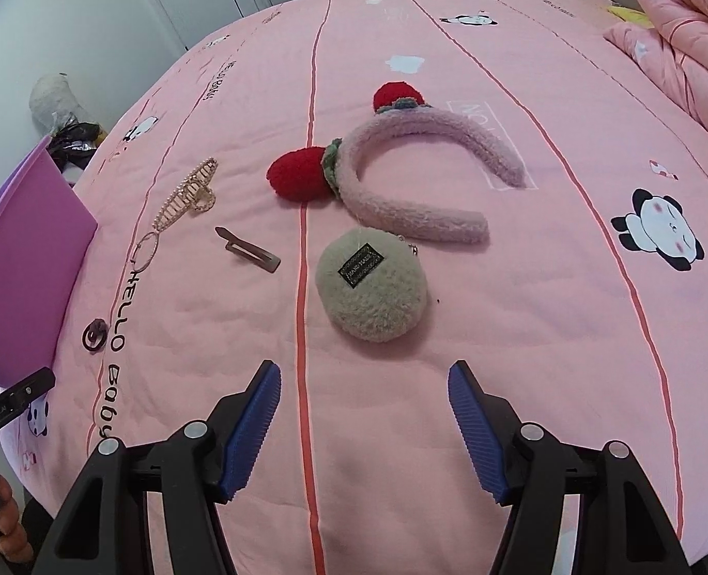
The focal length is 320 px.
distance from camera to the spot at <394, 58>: 41cm
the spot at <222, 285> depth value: 26cm
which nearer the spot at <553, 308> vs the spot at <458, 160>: the spot at <553, 308>
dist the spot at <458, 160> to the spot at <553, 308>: 16cm
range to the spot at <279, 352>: 22cm
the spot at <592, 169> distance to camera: 23cm
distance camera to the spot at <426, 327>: 20cm
